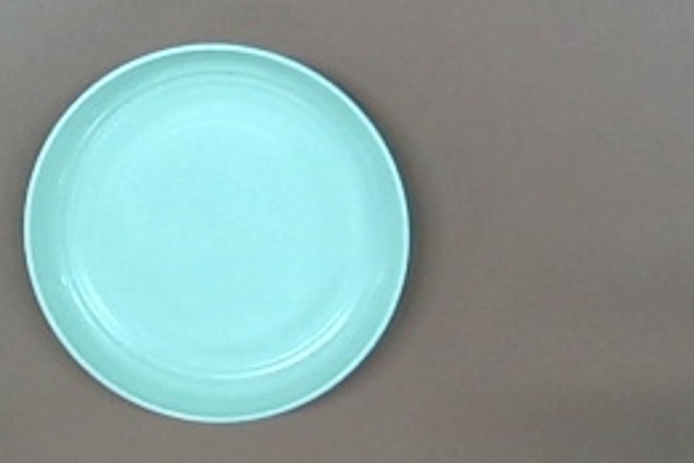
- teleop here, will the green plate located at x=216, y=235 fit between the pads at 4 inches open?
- Nope
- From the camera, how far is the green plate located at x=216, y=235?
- About 55.1 centimetres
